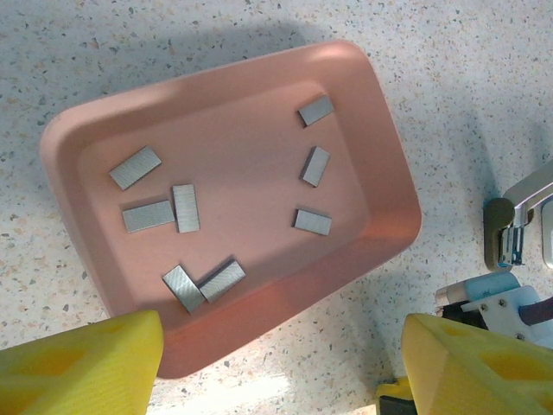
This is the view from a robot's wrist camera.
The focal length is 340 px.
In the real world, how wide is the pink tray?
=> 181 mm
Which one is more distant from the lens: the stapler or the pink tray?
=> the stapler
